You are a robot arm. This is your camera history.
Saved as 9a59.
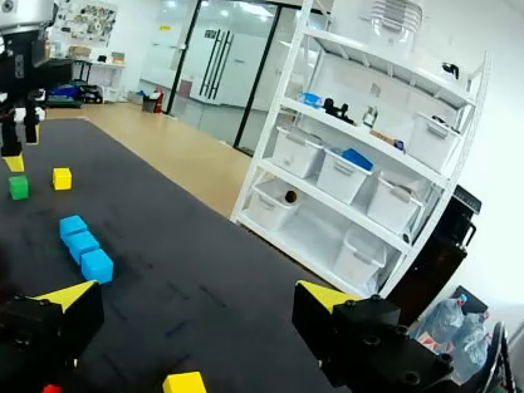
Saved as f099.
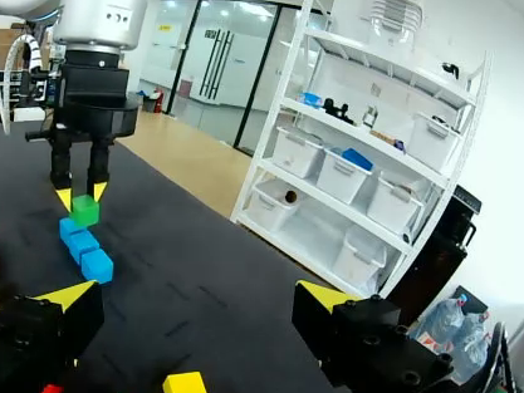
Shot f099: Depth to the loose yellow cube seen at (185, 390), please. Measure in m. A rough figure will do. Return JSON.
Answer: {"value_m": 0.17}
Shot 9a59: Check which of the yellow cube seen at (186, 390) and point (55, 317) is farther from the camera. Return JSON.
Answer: {"value": "yellow cube seen at (186, 390)"}
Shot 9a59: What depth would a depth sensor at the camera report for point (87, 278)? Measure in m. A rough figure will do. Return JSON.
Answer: {"value_m": 0.25}
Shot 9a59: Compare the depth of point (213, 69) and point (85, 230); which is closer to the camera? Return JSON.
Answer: {"value": "point (85, 230)"}
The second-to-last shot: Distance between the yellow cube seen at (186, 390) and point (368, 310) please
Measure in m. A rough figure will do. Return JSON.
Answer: {"value_m": 0.19}
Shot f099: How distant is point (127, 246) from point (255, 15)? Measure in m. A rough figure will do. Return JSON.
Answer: {"value_m": 3.75}
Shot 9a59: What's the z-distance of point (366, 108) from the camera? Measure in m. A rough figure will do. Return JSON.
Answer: {"value_m": 1.71}
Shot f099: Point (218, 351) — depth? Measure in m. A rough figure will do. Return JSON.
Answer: {"value_m": 0.26}
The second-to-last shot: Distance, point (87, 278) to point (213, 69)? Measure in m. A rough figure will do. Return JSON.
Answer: {"value_m": 3.89}
